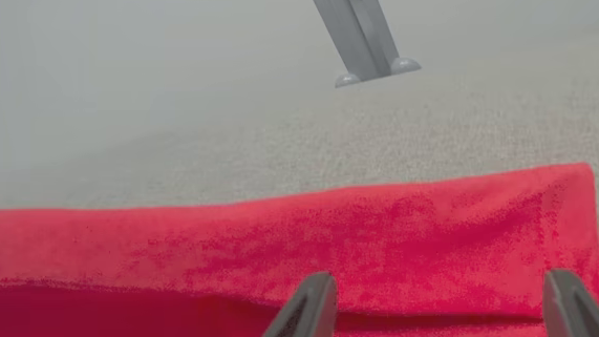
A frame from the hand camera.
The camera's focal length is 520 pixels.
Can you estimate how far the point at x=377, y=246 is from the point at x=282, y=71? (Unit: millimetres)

About 577 millimetres.

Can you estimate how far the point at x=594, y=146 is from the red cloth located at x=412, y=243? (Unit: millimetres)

About 114 millimetres.

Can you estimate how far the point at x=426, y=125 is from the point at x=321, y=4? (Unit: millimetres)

About 391 millimetres.

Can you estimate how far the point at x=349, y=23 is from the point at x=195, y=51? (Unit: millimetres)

About 221 millimetres.

